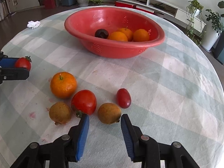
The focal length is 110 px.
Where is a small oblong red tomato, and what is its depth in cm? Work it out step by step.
Position in the image: (123, 98)
Endpoints: (123, 88), (123, 108)
Apparent size = 108 - 88 = 20 px
True size ≈ 2.7 cm
Depth = focal length × true size / apparent size = 110 × 2.7 / 20 = 14.8 cm
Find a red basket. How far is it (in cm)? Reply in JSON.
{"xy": [85, 23], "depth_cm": 22.4}
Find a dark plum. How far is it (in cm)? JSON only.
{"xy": [101, 33], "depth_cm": 21.3}
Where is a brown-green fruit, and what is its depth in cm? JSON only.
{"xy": [108, 113], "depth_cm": 12.1}
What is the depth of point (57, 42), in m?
0.227
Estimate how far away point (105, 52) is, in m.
0.169
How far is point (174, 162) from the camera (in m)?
0.049
